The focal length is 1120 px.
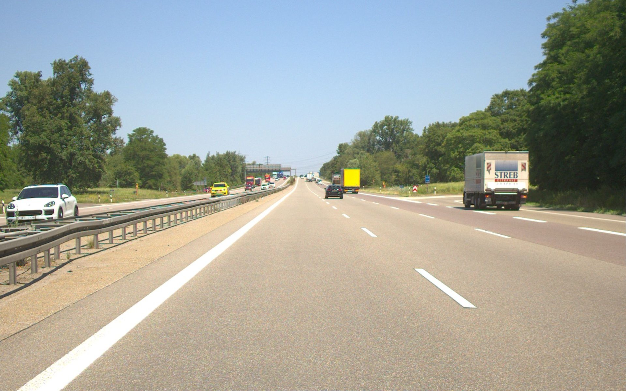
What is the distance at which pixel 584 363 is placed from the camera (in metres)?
9.53

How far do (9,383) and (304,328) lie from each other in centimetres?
392

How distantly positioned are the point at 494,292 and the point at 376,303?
2.41 m

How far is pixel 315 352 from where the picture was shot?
10.0 m

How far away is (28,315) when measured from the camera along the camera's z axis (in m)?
12.6

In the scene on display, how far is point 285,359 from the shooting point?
964 centimetres

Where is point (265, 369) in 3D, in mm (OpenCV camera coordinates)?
(-372, 1445, 9100)

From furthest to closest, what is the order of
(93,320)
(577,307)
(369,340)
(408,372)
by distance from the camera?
(577,307), (93,320), (369,340), (408,372)

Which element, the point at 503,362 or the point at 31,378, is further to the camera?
the point at 503,362

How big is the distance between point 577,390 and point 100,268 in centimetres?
1269

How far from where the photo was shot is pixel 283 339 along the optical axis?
10948mm

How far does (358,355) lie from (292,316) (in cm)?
311

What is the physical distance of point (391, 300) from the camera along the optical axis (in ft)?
47.4

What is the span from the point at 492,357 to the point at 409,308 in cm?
380

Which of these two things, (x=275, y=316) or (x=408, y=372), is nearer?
(x=408, y=372)

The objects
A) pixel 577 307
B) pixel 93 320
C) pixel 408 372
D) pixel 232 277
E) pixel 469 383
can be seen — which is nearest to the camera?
pixel 469 383

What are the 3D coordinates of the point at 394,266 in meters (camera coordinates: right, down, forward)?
(1.52, 1.34, 20.32)

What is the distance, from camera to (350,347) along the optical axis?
1032 centimetres

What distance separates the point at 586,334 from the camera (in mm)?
11441

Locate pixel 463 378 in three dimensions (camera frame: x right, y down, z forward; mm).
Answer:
(1205, 1468, 8847)

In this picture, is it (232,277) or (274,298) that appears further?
(232,277)

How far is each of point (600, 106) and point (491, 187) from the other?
1382 cm

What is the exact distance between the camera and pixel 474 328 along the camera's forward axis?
11.8 m
